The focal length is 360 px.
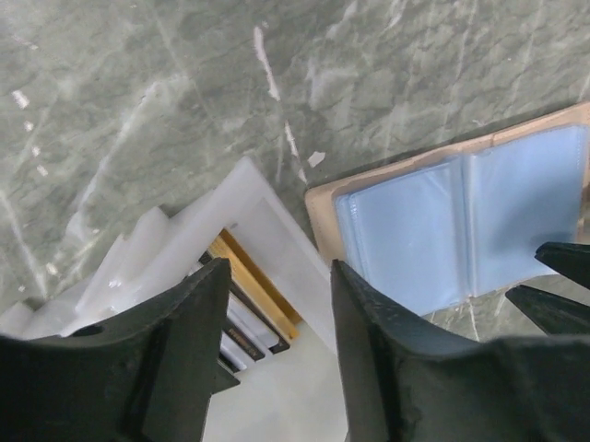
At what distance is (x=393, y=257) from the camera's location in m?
0.199

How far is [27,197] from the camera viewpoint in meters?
0.165

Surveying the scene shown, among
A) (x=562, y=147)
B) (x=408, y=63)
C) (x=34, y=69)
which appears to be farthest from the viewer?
(x=562, y=147)

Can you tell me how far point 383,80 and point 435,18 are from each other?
0.110 ft

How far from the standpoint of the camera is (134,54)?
0.147m

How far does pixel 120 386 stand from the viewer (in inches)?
2.42

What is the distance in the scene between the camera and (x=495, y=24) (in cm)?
16.4

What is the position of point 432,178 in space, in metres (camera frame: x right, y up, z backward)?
(0.070, 0.023, -0.183)

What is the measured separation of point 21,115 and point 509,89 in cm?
22.5

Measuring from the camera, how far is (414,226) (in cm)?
19.3

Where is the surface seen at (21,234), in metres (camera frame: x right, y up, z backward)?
(-0.131, -0.005, -0.172)

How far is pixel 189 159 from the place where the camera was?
16.9cm

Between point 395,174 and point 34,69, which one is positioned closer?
point 34,69

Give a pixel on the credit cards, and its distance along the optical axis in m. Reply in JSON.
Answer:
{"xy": [241, 318], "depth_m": 0.191}

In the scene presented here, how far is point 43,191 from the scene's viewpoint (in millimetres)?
165

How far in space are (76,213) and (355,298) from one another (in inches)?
5.58

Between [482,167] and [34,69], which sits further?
[482,167]

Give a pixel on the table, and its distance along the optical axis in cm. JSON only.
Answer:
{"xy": [138, 92], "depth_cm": 15.3}

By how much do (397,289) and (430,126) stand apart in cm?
9.3
